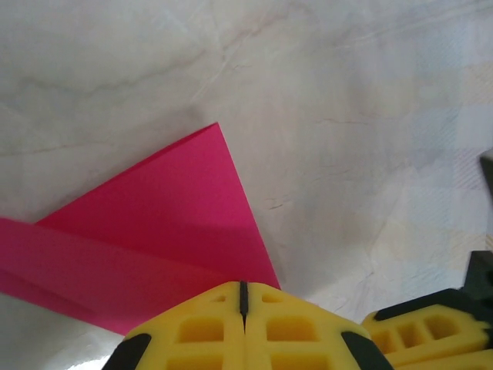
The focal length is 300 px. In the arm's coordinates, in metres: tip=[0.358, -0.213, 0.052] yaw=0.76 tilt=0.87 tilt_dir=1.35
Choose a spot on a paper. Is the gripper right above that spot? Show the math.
Paper: pixel (169, 220)
Going straight down, the gripper lands at: (185, 277)
Gap right in the image ≈ -0.008 m
Gap up in the image ≈ 0.022 m
Image right, in the arm's axes = (cos(yaw), sin(yaw)) = (cos(0.76), sin(0.76)) = (0.725, 0.689)
Image up, in the arm's axes = (-sin(yaw), cos(yaw)) = (-0.689, 0.725)
Move = gap right · image right + gap up · image up = -0.008 · (0.725, 0.689) + 0.022 · (-0.689, 0.725) = (-0.021, 0.010) m
New position = tip + move = (0.358, -0.213) + (-0.021, 0.010) = (0.337, -0.203) m
Length of the move = √((-0.021)² + 0.010²) = 0.023 m
Lined up (within 0.02 m)? 0.023 ≥ 0.02, so no
